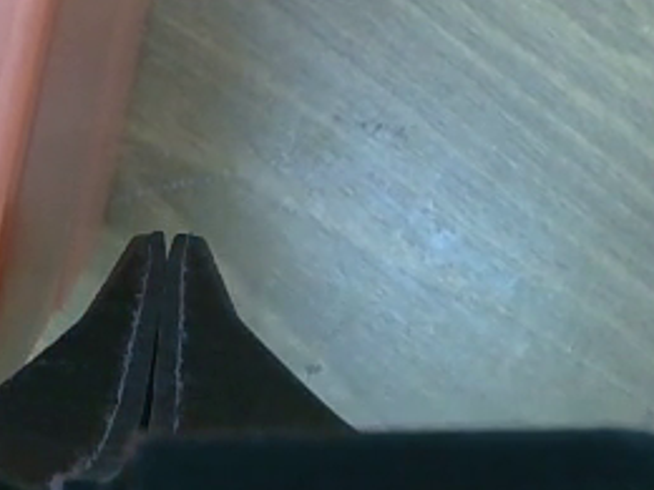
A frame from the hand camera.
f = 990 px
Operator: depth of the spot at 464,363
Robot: 25.4 centimeters
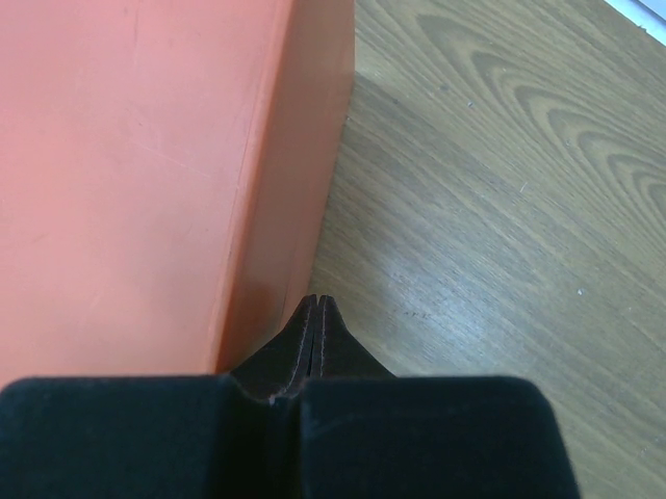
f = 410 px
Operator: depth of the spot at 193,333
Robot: 8.9 centimeters
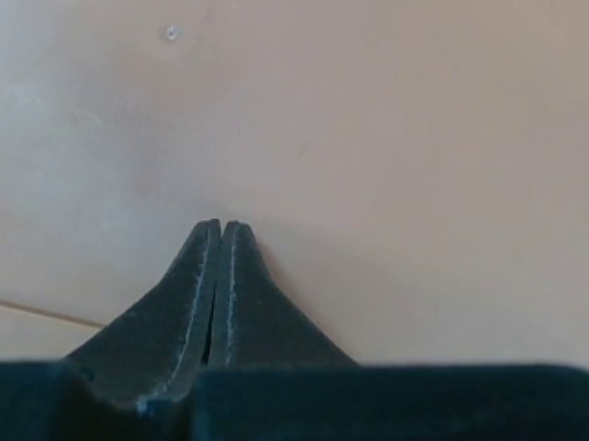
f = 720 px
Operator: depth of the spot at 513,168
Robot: 15.5 centimeters
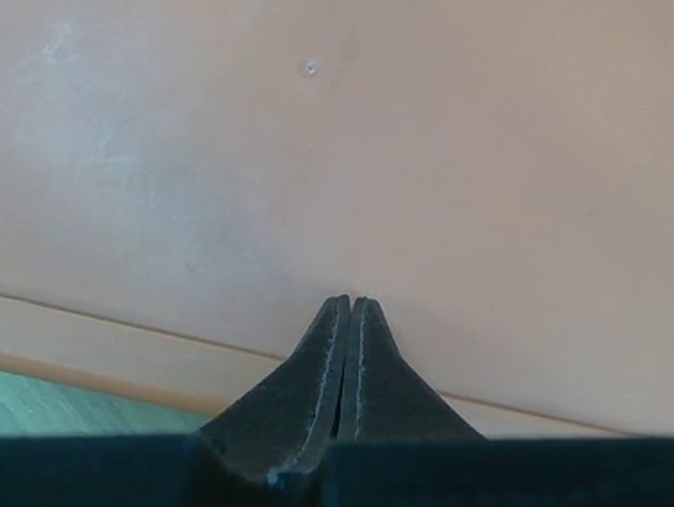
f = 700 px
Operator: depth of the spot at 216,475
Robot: 4.1 centimeters
